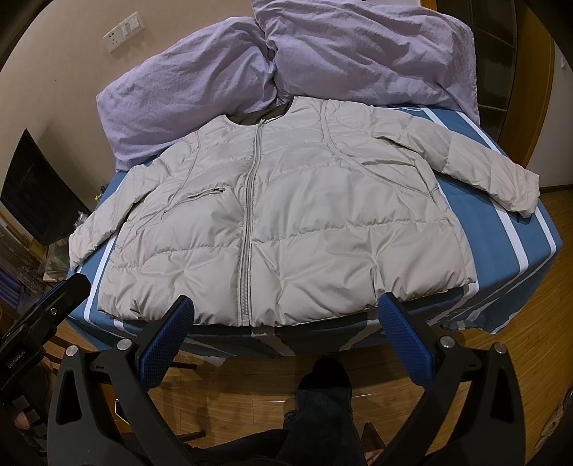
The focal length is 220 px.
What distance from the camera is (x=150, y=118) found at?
492mm

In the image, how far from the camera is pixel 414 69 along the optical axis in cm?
38.6

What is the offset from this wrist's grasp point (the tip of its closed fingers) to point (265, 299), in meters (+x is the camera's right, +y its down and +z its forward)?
(-0.023, 0.033, 0.093)

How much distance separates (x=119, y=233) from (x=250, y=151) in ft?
1.078

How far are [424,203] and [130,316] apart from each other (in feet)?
1.411

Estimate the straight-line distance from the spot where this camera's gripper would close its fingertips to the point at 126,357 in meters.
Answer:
0.095

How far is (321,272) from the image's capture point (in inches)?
8.50

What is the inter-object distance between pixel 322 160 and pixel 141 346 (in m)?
0.316

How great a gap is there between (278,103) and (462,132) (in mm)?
503

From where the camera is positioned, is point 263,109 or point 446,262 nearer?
point 446,262

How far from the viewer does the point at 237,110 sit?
1.750 ft

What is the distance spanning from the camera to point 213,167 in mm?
392

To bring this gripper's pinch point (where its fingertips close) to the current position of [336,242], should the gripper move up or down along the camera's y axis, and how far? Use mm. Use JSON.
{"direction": "up", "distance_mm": 26}

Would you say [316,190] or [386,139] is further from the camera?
[386,139]

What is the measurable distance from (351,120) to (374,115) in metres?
0.052

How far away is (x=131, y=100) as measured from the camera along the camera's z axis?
1.495 feet

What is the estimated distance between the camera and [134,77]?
1.364 ft

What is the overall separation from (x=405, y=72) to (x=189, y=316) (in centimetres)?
66.8

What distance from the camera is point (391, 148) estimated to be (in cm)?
31.1

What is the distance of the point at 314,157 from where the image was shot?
0.328m

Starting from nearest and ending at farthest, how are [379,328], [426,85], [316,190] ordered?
[379,328], [316,190], [426,85]

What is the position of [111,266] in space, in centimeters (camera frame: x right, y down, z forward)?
(-31.8, 6.0, 30.7)

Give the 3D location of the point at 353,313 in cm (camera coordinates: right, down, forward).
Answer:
(6.6, 7.9, 19.9)

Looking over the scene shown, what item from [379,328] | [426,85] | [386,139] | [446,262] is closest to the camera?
[446,262]

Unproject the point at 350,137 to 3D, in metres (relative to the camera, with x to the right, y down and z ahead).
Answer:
(0.117, -0.172, 0.362)

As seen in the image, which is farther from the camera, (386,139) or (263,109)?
(263,109)

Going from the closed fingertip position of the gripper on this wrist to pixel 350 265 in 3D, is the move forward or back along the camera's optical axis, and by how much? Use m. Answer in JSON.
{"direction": "forward", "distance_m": 0.085}
